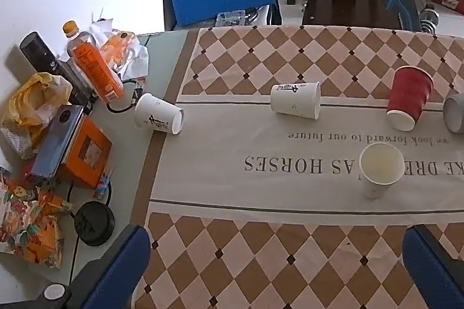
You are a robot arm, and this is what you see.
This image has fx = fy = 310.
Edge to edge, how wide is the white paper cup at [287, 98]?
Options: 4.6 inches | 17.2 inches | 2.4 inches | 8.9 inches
2.4 inches
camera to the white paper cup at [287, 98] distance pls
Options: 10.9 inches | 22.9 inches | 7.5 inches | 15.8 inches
22.9 inches
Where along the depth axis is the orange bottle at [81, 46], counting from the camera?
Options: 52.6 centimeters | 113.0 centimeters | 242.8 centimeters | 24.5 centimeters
52.6 centimeters
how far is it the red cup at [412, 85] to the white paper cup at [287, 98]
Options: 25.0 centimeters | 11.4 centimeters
25.0 centimeters
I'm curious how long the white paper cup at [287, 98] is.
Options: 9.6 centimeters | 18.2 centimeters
9.6 centimeters
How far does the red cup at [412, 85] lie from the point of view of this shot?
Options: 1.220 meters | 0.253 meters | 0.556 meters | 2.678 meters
0.556 meters
